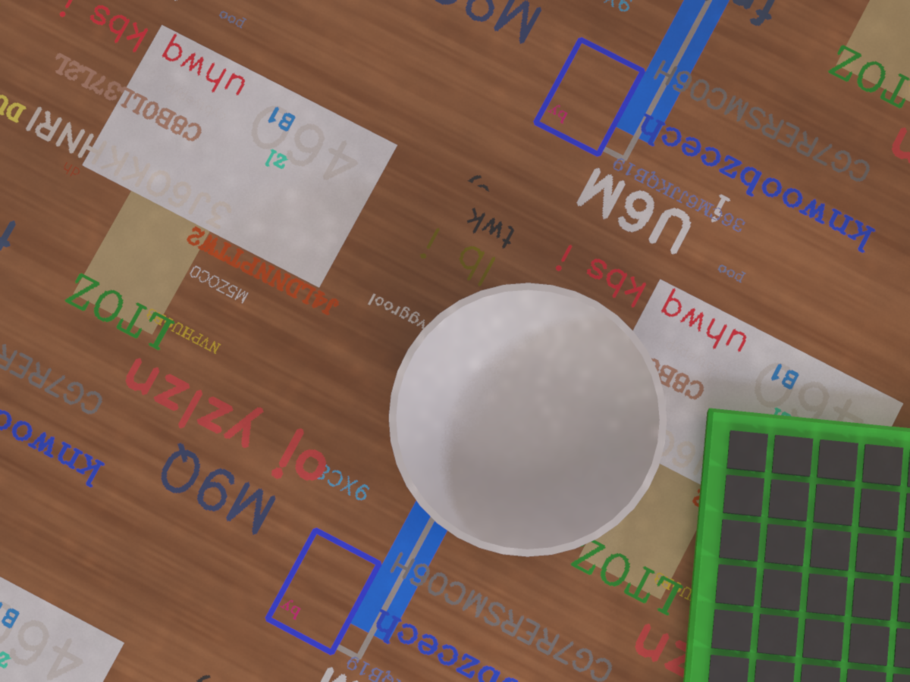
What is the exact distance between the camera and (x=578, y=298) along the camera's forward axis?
1316 mm

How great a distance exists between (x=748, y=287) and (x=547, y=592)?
15.8 cm

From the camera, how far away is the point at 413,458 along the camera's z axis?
1311 mm

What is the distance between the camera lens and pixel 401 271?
135.0 centimetres

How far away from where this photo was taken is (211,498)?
133.0 cm

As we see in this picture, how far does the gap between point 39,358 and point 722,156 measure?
30.7 cm

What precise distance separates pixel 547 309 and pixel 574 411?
0.149ft

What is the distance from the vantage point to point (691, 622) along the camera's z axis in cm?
130.7

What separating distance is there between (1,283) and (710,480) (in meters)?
0.32

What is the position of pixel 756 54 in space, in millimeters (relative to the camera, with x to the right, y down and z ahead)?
(132, -125, 1369)

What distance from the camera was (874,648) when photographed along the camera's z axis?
130.1 cm

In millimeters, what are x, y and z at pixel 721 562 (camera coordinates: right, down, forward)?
(111, 93, 1311)

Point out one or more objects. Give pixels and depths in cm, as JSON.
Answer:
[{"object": "bowl", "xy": [528, 419], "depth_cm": 133.3}]

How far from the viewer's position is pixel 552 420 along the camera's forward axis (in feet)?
4.37

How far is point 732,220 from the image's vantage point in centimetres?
135.4
